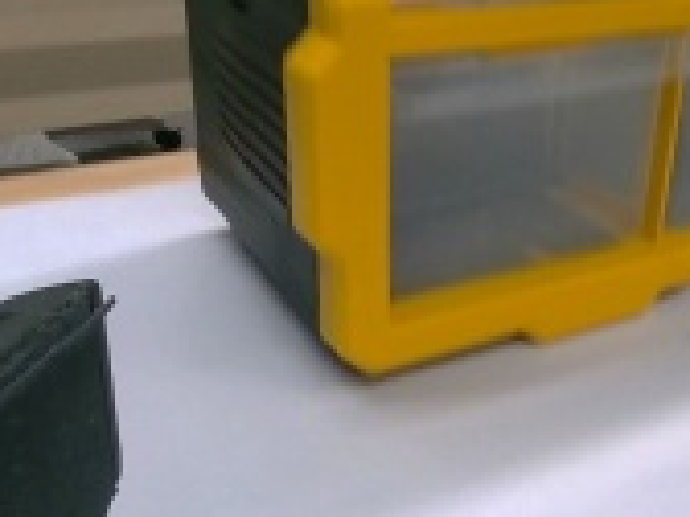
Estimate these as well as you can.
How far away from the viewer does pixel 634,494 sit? about 24.6 cm
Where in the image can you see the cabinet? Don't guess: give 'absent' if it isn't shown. 638,34
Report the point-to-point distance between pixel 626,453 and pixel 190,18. about 22.9 cm
